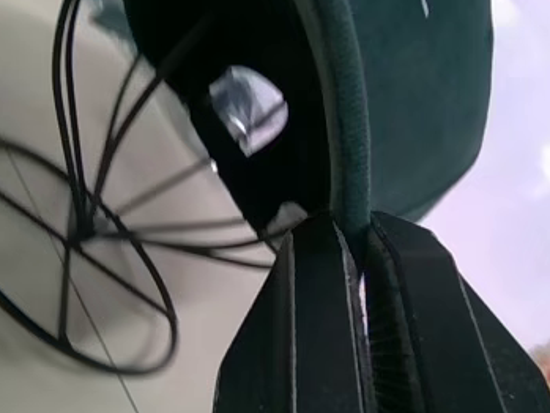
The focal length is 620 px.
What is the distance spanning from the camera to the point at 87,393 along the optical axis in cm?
24.1

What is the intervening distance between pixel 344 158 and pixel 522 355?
0.036 m

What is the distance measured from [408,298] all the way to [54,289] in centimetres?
22.2

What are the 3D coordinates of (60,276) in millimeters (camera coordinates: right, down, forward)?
(-95, 31, 273)

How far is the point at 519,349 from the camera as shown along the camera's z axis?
2.65 inches

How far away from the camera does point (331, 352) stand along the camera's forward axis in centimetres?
6.6

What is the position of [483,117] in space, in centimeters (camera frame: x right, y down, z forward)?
(6.6, -2.8, 19.9)

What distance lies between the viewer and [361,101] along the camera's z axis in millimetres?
90

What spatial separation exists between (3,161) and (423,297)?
0.265 m

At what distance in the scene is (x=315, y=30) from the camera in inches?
3.52

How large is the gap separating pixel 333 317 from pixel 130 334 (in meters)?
0.238

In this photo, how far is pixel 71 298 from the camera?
270mm

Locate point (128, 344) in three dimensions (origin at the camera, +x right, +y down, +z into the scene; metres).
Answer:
(-0.067, 0.063, 0.285)

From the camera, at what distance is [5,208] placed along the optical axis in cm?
26.9

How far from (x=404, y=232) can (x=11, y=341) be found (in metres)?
0.184

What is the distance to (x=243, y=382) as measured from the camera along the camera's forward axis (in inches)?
2.58

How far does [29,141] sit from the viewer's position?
0.321 metres
